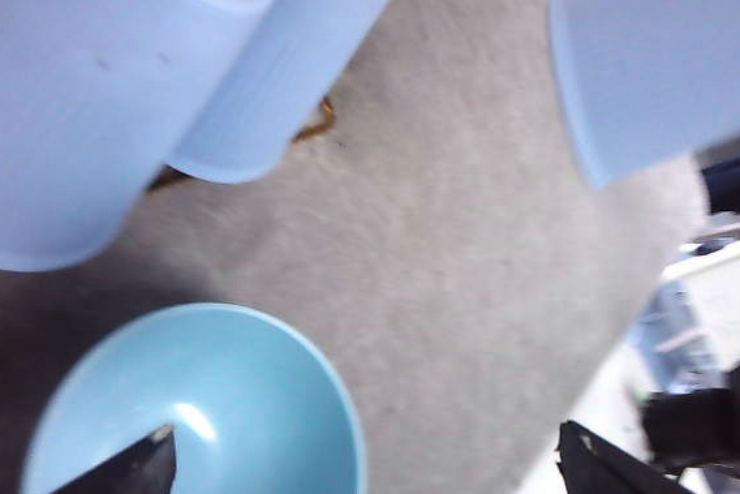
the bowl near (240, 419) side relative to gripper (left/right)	left
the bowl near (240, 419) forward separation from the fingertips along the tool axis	11.5 centimetres
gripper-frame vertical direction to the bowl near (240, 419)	down
